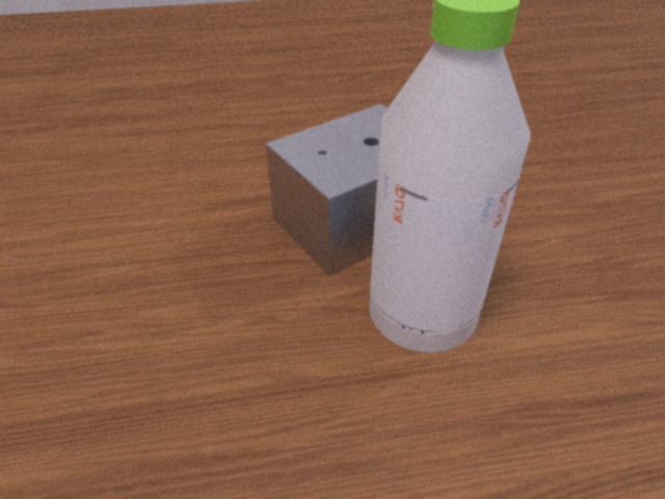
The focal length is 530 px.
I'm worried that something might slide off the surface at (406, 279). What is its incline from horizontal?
Approx. 90 deg.
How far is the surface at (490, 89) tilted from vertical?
Approx. 28 deg.
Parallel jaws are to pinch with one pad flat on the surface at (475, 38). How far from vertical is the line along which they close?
Approx. 90 deg.
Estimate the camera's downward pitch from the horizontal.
Approx. 42 deg.
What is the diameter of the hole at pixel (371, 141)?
Approx. 1.0 cm.
